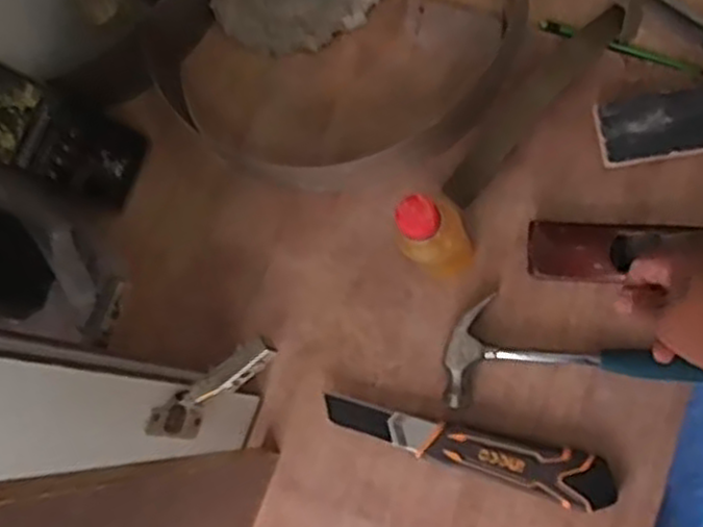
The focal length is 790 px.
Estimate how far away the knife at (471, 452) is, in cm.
67.1
